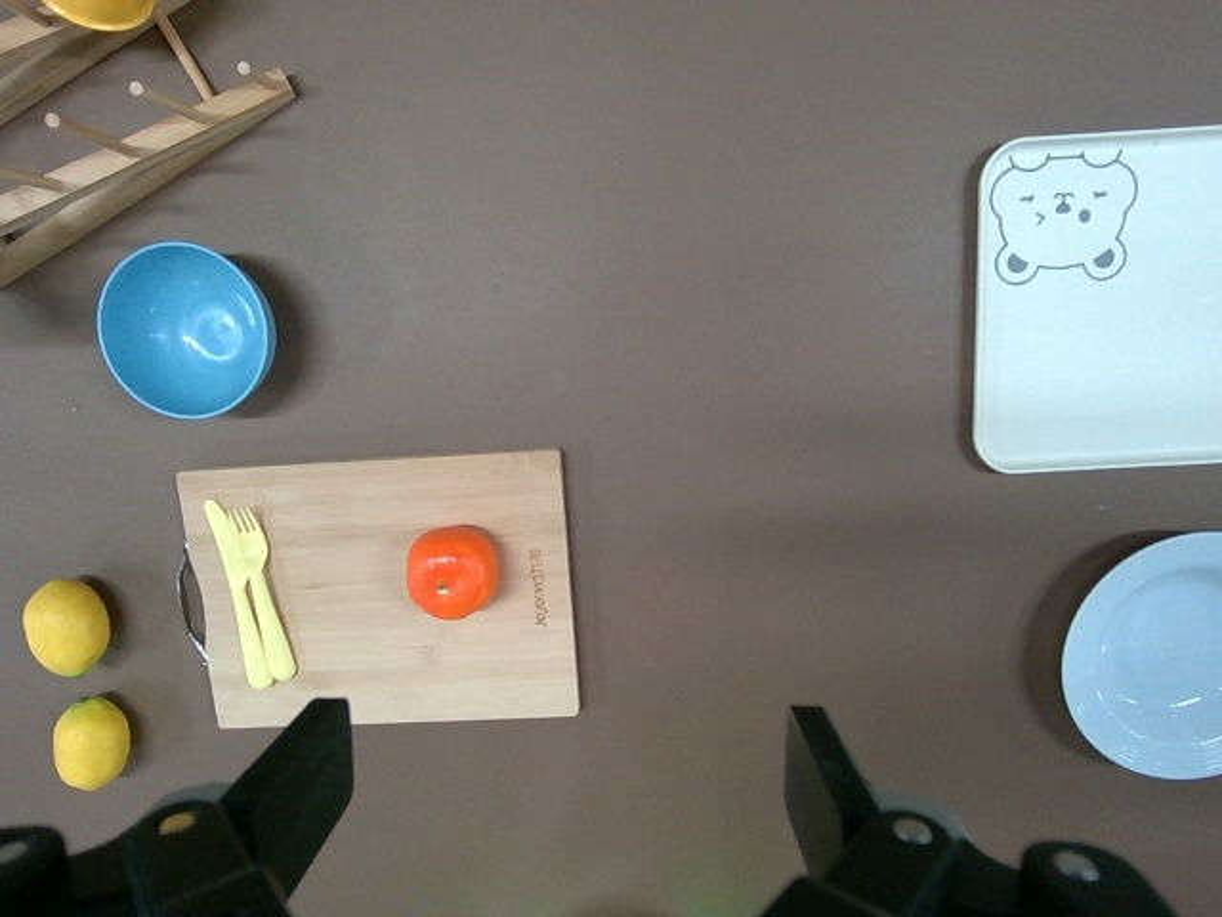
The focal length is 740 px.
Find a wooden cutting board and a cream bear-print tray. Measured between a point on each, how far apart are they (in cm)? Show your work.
Wooden cutting board: pixel (340, 520), depth ~ 63.1 cm
Cream bear-print tray: pixel (1100, 224), depth ~ 59.1 cm
Gap across the image ~ 67.1 cm
Depth gap = 63.1 - 59.1 = 4.0 cm
Distance = sqrt(gap across the image**2 + depth gap**2) = sqrt(67.1**2 + 4.0**2) = 67.2 cm
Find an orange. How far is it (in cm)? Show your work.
Position in the image: (451, 562)
Edges: (453, 526), (453, 619)
Span in the image = 619 - 526 = 93 px
Actual span ~ 7.4 cm
Distance = focal length * actual span / span in the image = 740 * 7.4 / 93 = 58.9 cm
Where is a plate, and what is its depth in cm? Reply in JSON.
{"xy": [1142, 644], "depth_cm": 63.9}
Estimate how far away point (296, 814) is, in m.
0.127
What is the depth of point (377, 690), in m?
0.657
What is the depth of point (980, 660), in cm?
65.4
